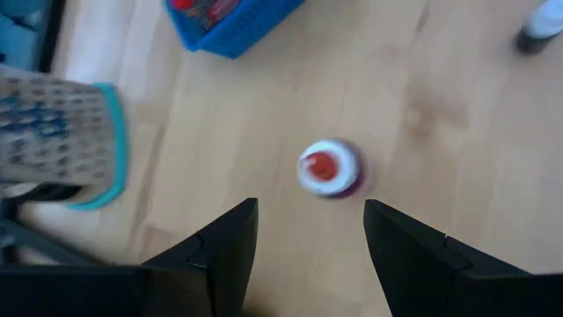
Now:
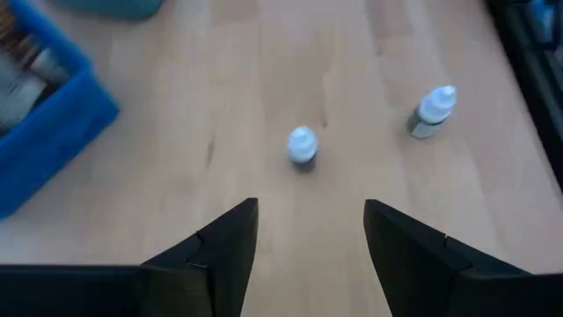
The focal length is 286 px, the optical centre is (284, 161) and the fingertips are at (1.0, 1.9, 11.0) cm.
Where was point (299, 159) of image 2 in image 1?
[538, 33]
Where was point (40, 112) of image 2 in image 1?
out of view
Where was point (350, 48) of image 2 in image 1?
out of view
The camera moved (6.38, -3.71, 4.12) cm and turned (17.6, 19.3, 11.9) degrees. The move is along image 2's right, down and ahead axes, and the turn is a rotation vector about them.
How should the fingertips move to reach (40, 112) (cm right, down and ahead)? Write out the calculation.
In image 1: out of view, so can't triangulate
Depth: about 17.9 cm
Right of the camera: about -15.5 cm
Down from the camera: about -3.1 cm
Offset = (right, down, depth) - fingertips = (-15.5, -3.1, 17.9) - (1.0, 1.9, 11.0) = (-16.5, -5.0, 6.9) cm
Between the fingers? no
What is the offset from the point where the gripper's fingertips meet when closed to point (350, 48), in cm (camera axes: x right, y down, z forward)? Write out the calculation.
In image 1: out of view, so can't triangulate
Depth: about 23.5 cm
Right of the camera = (x - centre x) * depth / focal length = (350 - 284) * 23.5 / 286 = 5.4 cm
Down from the camera = (y - centre y) * depth / focal length = (48 - 161) * 23.5 / 286 = -9.3 cm
Offset = (right, down, depth) - fingertips = (5.4, -9.3, 23.5) - (1.0, 1.9, 11.0) = (4.4, -11.2, 12.5) cm
Between the fingers? no
